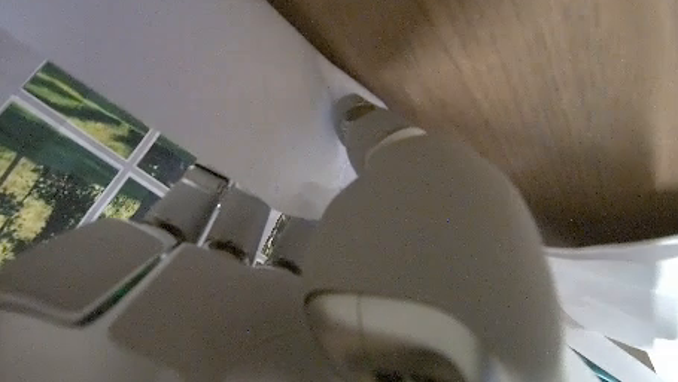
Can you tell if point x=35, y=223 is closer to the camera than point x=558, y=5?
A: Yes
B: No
B

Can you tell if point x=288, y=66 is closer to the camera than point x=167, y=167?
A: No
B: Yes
B

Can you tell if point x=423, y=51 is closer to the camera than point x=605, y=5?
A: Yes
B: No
B

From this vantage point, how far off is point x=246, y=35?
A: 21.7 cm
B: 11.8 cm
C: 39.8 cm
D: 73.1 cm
B

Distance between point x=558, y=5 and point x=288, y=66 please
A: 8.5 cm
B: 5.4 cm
A

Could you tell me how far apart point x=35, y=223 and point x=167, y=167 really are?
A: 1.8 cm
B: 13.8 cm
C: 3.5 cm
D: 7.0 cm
B

